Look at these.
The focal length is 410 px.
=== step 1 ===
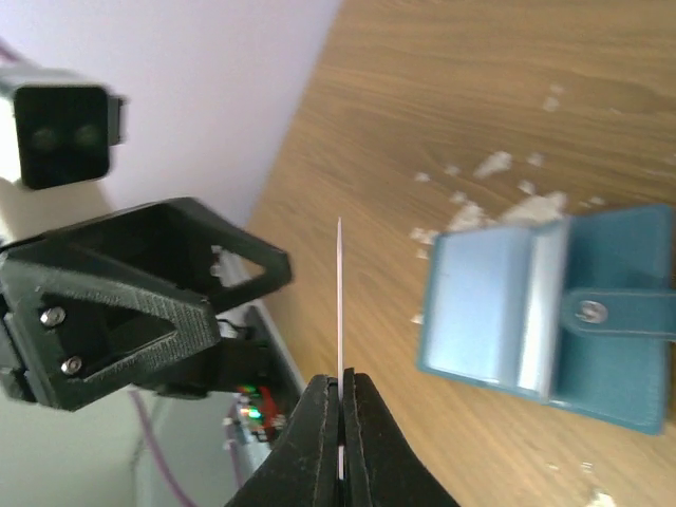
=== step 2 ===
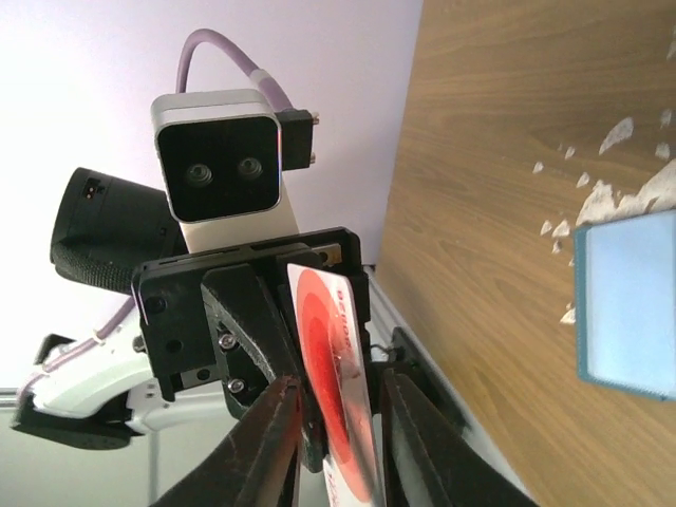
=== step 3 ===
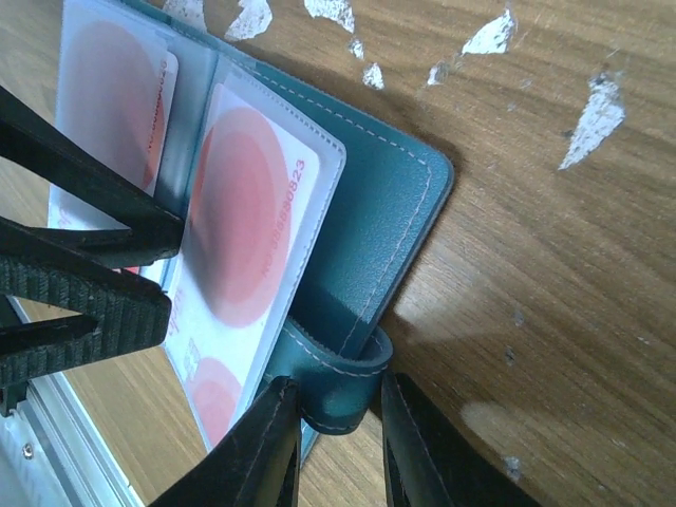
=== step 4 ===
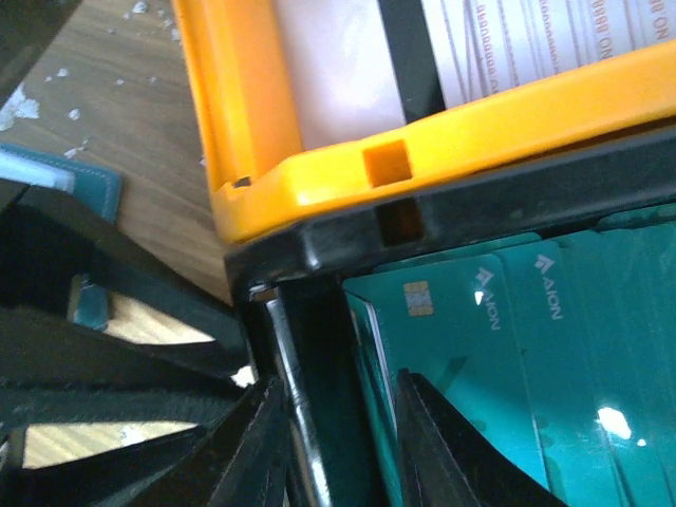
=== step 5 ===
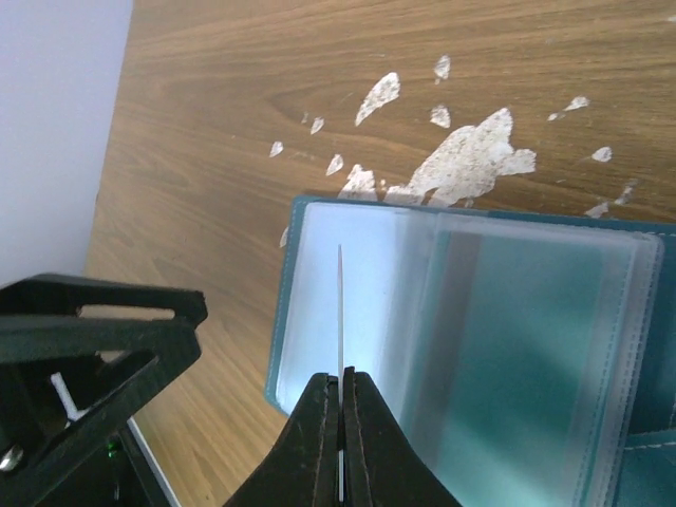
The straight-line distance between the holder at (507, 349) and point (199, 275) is 220 millimeters.
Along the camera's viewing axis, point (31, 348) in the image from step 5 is 128 millimeters out.
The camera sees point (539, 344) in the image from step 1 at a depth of 222 millimeters.
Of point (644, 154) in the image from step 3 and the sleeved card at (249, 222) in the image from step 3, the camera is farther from the sleeved card at (249, 222) in the image from step 3.
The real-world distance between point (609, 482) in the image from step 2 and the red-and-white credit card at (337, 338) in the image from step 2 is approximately 267 millimeters.
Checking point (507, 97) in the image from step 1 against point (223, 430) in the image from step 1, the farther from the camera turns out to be point (223, 430) in the image from step 1.
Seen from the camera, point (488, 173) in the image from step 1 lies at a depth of 301 millimeters.
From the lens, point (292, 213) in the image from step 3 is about 84 millimeters away.
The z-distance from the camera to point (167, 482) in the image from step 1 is 707 millimeters.
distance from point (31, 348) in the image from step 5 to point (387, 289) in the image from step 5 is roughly 117 millimeters
